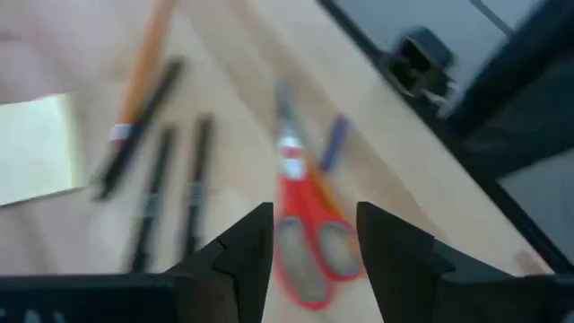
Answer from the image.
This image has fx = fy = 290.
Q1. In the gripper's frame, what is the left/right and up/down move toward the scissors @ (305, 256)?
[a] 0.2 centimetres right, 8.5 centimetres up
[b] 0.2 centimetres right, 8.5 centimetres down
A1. b

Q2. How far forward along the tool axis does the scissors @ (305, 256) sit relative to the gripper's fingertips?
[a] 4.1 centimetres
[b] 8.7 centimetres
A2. b

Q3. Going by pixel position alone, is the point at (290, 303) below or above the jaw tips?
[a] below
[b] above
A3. a

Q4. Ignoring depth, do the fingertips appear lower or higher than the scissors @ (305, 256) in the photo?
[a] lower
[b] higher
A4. b

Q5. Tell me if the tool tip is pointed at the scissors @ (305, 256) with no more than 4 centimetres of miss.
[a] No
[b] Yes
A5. a

